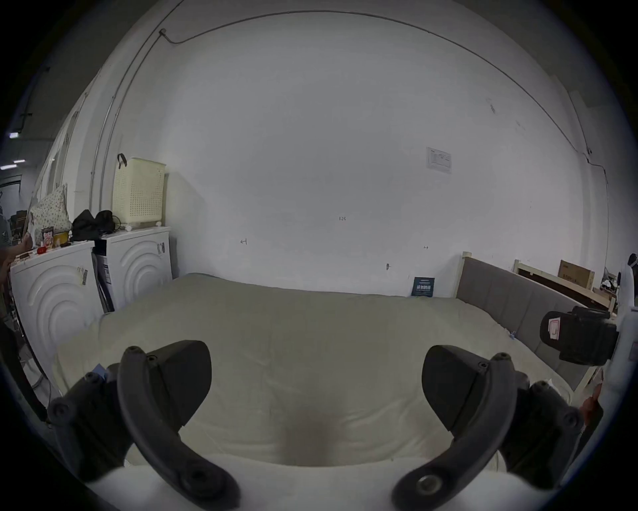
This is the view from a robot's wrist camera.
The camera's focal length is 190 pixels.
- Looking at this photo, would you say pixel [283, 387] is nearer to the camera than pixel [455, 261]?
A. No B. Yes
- B
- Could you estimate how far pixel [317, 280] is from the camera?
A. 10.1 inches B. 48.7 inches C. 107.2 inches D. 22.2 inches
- B
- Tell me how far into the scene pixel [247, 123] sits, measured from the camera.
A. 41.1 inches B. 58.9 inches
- A
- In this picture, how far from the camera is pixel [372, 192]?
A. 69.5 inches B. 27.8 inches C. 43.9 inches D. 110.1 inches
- C
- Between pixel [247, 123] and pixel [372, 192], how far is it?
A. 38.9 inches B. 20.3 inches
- A
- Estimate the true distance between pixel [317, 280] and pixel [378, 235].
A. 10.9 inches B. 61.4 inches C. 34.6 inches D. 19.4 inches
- D
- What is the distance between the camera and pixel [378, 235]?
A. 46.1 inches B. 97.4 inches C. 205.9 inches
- A
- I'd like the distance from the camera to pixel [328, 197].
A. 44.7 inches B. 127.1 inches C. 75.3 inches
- A
